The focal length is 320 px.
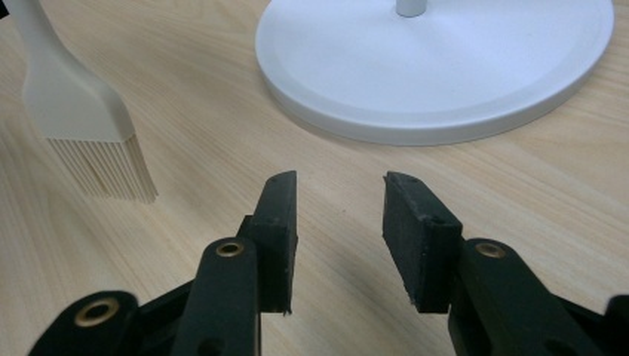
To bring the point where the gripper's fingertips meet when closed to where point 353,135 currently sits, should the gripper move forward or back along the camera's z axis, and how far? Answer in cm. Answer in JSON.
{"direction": "forward", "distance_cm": 5.4}

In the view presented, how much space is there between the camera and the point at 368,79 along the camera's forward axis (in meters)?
0.178

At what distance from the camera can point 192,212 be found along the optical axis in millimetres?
162

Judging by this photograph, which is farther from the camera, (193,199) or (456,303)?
(193,199)

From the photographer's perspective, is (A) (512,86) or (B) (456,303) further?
(A) (512,86)

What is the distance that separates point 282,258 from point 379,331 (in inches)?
2.71

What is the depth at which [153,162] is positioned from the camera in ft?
0.613

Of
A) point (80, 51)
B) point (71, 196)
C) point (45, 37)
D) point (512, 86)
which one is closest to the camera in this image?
point (45, 37)

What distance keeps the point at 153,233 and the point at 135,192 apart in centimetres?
4.1

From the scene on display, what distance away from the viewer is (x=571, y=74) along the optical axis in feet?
0.498

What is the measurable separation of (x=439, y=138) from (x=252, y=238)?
0.116 metres

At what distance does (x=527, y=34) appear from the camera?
0.572 feet

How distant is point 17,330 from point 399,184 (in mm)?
179

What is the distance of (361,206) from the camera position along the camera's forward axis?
0.485 feet

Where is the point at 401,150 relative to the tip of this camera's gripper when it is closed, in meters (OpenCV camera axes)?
(0.035, -0.022, 0.048)

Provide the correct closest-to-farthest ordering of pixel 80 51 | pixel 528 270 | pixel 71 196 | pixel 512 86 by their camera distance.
pixel 528 270 → pixel 512 86 → pixel 71 196 → pixel 80 51

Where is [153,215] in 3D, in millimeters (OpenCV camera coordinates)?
(-82, 19, 166)

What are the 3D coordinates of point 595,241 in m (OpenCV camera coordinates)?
(0.108, 0.024, 0.122)

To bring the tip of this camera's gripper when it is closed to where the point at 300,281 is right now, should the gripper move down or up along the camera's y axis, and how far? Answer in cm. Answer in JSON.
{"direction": "down", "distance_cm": 3.4}

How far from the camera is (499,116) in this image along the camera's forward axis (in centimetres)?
14.7

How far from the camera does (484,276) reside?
0.197ft

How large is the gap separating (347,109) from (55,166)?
18.4 cm

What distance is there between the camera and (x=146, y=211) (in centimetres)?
16.8

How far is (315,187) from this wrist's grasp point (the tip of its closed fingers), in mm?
47

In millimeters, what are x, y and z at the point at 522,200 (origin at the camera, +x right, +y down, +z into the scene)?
(89, 9, 136)

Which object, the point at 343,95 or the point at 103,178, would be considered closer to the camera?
the point at 103,178

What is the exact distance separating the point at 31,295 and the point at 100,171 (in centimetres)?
8.4
